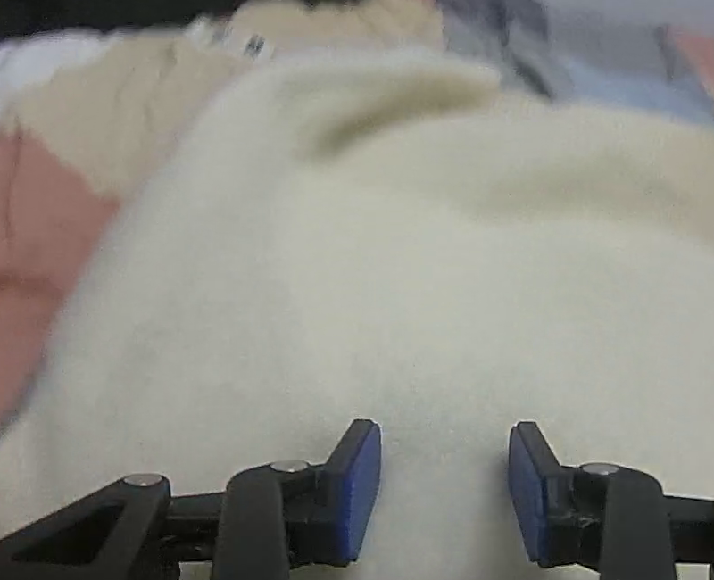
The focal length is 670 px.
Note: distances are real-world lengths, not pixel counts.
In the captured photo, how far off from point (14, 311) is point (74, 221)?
0.206 ft

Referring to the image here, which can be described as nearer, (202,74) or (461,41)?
(202,74)

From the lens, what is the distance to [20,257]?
0.822 feet

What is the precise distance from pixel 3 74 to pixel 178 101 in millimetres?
120

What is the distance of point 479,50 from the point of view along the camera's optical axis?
23.31 inches

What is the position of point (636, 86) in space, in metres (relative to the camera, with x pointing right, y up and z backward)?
(0.278, 0.208, -0.610)

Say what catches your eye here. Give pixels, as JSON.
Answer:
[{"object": "large cream fleecy sweater", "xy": [447, 257]}]

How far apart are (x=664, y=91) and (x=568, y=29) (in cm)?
15.0

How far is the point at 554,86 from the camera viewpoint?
1.814ft

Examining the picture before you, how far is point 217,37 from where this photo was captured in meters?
0.486

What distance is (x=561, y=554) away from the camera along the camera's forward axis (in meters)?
0.100

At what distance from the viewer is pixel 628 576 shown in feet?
0.227

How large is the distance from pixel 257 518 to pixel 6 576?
3.6 centimetres

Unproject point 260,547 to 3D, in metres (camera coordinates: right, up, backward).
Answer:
(-0.013, -0.033, -0.081)

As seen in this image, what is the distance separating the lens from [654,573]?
69mm

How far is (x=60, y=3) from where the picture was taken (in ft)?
1.402

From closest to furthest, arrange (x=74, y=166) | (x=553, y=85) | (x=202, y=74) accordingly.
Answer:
(x=74, y=166)
(x=202, y=74)
(x=553, y=85)
